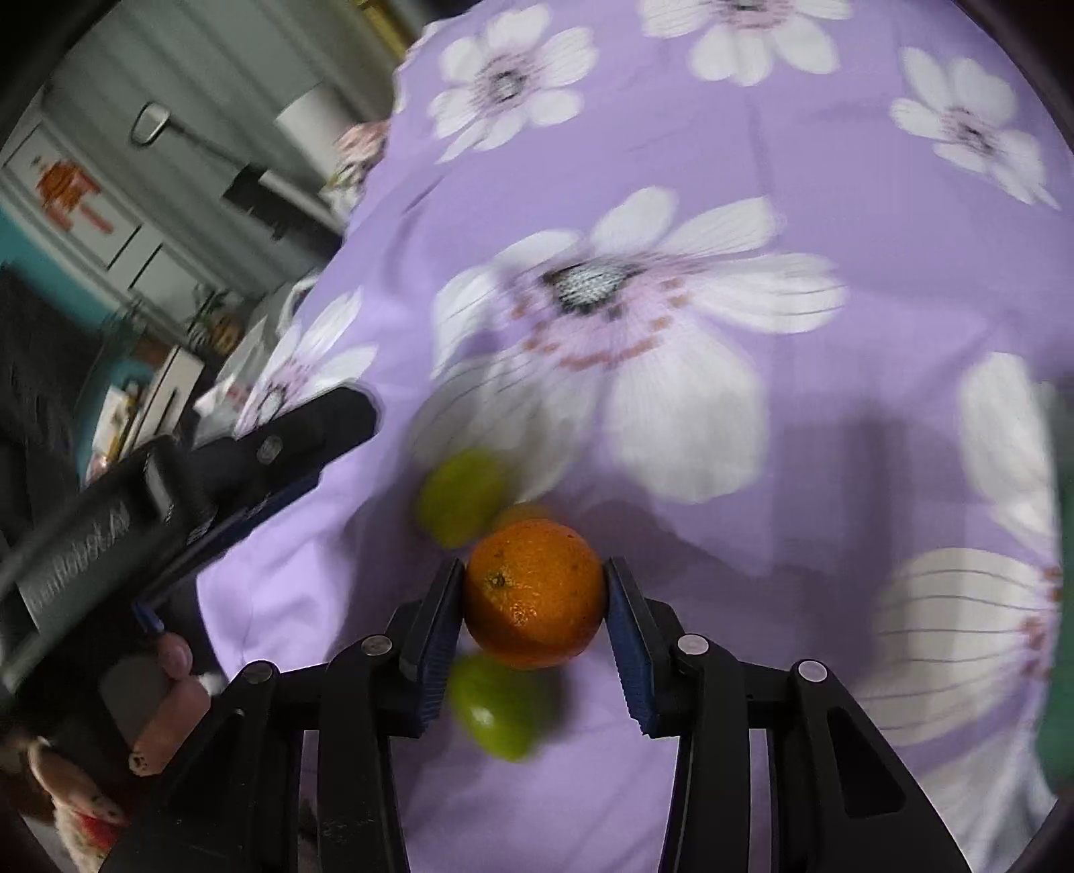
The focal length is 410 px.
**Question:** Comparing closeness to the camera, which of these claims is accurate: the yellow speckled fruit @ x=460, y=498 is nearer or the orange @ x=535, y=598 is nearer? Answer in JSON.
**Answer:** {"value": "the orange is nearer"}

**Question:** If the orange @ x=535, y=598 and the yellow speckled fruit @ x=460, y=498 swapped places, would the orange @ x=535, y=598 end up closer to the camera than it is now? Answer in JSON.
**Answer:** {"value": "no"}

